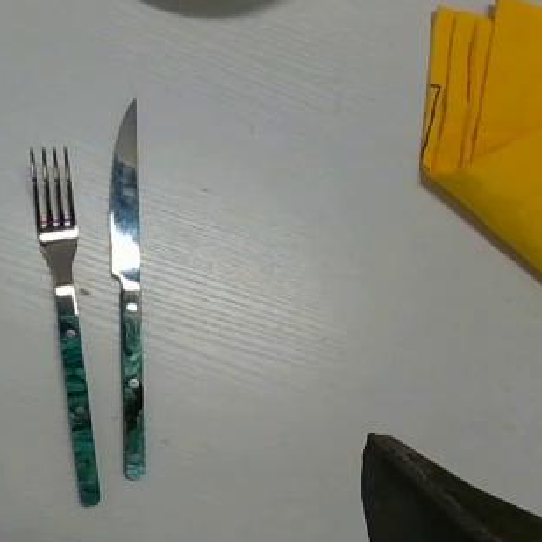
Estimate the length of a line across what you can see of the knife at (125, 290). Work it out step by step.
Real span ≈ 22.2 cm
Endpoints: (121, 124), (131, 479)
Span in pixels = √((131 - 121)² + (479 - 124)²) = 355 px
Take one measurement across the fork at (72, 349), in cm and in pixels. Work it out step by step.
Real span ≈ 20.8 cm
Endpoints: (49, 167), (92, 506)
Span in pixels = √((92 - 49)² + (506 - 167)²) = 342 px
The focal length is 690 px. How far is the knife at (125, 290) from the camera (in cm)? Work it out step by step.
Depth = focal length · real span / span in pixels = 690 · 22.2 / 355 = 43.1 cm
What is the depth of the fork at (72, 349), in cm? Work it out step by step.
Depth = focal length · real span / span in pixels = 690 · 20.8 / 342 = 42.0 cm
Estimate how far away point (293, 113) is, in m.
0.455
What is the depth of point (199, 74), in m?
0.443
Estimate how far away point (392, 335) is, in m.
0.462
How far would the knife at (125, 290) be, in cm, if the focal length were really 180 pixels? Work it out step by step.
Depth = focal length · real span / span in pixels = 180 · 22.2 / 355 = 11.3 cm
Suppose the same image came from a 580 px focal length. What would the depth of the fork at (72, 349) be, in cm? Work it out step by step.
Depth = focal length · real span / span in pixels = 580 · 20.8 / 342 = 35.3 cm
